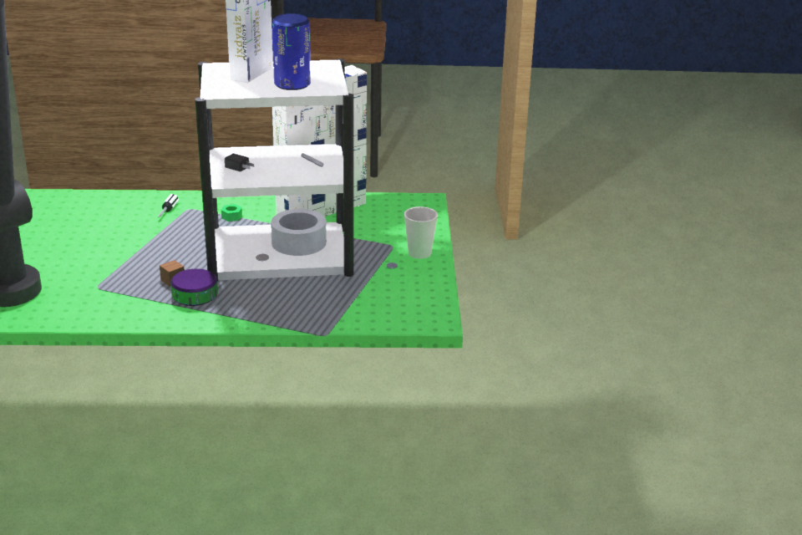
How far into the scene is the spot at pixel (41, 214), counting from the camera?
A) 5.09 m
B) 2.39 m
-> B
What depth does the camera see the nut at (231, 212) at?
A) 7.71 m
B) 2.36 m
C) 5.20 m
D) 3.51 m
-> B
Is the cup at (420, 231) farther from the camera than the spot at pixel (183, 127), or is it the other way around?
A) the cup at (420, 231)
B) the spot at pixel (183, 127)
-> B
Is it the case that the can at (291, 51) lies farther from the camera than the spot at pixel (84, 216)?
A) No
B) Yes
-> A
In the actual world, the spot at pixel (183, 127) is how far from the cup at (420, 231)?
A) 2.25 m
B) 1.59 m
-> B
